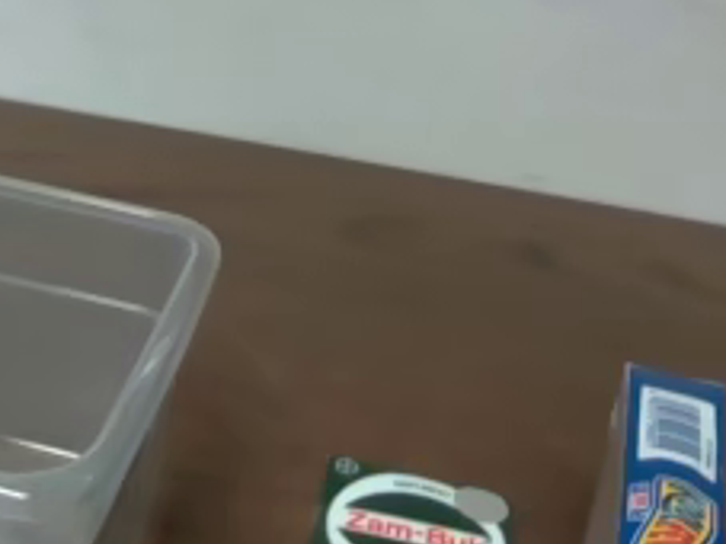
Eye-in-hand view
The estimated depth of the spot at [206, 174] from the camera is 569 mm.
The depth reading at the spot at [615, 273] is 555 mm.
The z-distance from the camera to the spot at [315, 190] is 574 mm.
